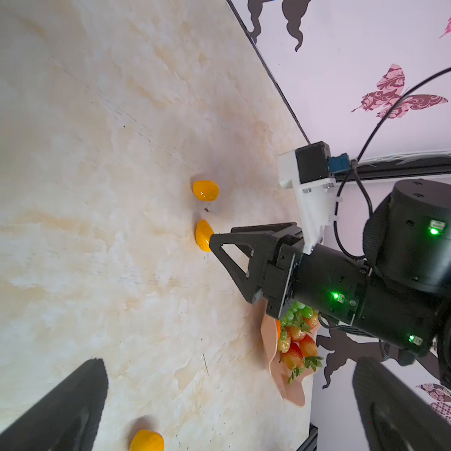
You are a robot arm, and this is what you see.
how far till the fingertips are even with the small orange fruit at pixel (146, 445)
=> 0.073 m from the fingertips.
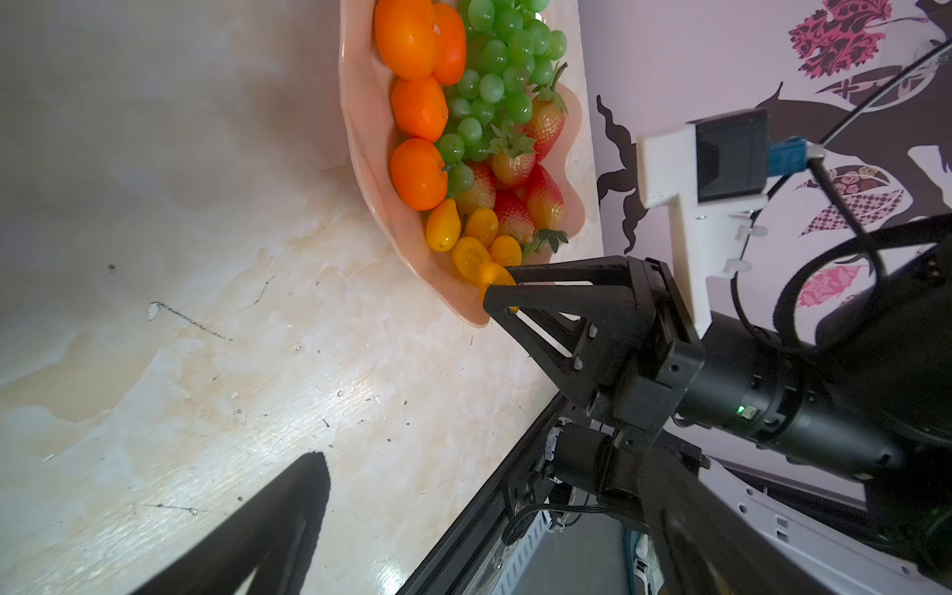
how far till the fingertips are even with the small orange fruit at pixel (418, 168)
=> 0.158 m from the fingertips.
